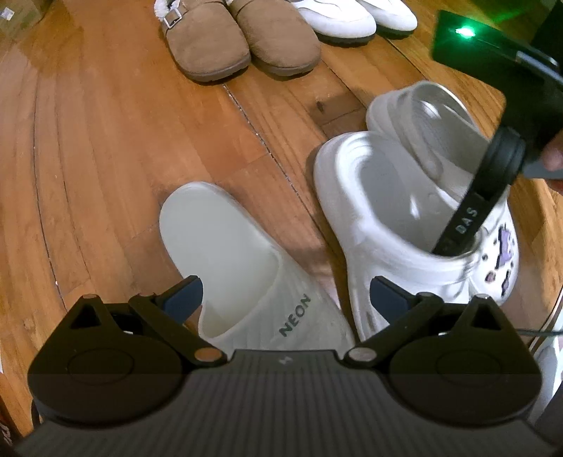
Measured from the camera, the point at (326, 88) is 32.4 cm away.
The 3D distance between the point at (326, 88) and the wooden floor at (105, 140) comes to 32.3 cm.
Depth comparison of the point at (420, 327) and the point at (166, 63): the farther is the point at (166, 63).
